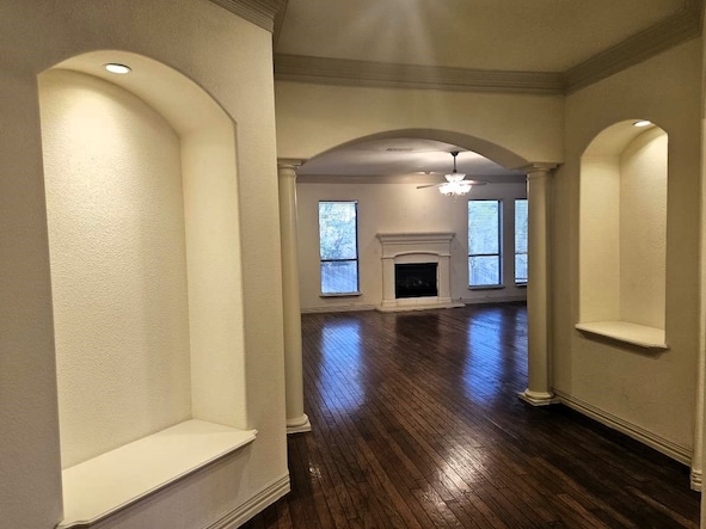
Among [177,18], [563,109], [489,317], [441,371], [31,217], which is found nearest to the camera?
[31,217]

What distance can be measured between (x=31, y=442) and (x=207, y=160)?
156 cm

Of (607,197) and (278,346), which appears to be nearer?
(278,346)

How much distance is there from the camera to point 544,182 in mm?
4095

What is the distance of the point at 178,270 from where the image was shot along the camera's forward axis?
2.66m

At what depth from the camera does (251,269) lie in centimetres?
253

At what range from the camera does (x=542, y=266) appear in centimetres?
415

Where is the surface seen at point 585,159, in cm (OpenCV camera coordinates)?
(196, -89, 380)

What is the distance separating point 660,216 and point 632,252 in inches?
15.4

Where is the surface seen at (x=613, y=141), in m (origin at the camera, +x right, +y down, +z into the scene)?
(2.12, -1.00, 3.68)

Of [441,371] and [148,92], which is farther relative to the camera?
[441,371]

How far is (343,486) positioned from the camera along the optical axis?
2899 millimetres

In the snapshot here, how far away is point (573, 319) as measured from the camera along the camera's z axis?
3.94 metres

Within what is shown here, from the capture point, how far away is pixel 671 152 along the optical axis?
2.98 metres

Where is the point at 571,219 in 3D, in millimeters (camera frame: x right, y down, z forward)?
(1890, -392, 3911)

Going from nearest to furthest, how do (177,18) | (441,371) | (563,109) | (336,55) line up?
1. (177,18)
2. (336,55)
3. (563,109)
4. (441,371)

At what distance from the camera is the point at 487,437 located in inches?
139

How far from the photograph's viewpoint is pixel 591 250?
3863 millimetres

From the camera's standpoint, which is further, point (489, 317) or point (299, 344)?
point (489, 317)

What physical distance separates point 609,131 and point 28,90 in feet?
12.2

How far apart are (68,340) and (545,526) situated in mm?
2588

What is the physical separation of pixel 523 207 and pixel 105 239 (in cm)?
1015

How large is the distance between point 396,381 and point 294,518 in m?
2.55
